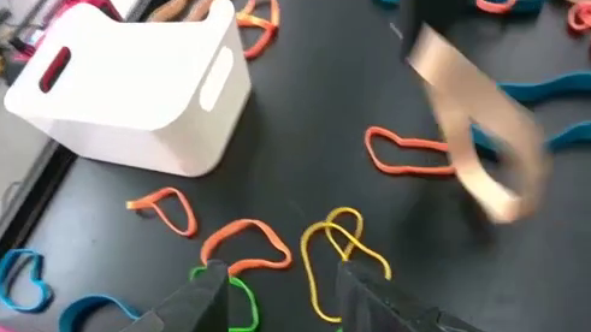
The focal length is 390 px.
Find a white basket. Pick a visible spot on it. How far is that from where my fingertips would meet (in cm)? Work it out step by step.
Where the fingertips would meet: pixel (285, 277), depth ≈ 11.0 cm
White basket: pixel (166, 87), depth ≈ 40.6 cm
Forward = object depth - fingertip depth = 40.6 - 11.0 = 29.6 cm
Right of the fingertips ≈ -9.6 cm
Down from the fingertips ≈ -14.7 cm
Distance = √(forward² + right² + down²) = √(29.6² + (-9.6)² + (-14.7)²) = 34.4 cm
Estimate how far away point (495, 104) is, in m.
0.168
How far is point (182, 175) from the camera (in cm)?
35.2
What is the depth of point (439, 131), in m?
0.296
